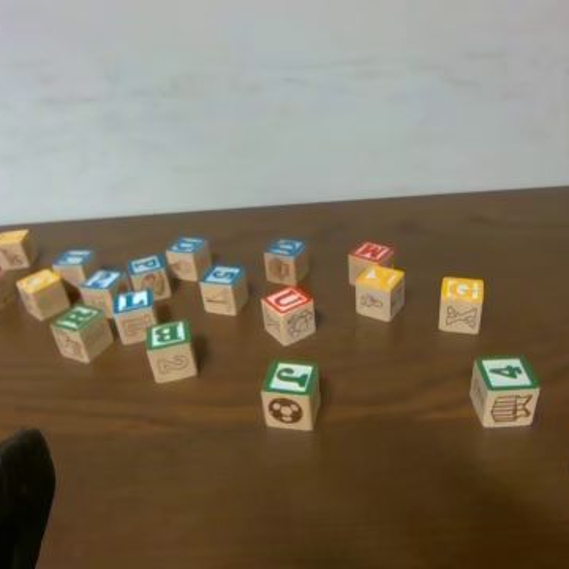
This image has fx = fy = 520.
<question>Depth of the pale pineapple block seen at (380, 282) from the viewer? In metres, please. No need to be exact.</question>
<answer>0.40</answer>
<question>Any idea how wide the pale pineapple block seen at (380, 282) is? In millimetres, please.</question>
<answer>37</answer>
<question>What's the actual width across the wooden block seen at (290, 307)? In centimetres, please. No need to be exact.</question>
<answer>4</answer>
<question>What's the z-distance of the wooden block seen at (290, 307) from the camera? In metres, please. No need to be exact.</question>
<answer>0.38</answer>
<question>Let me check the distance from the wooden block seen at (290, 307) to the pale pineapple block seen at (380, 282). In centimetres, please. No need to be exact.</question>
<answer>7</answer>
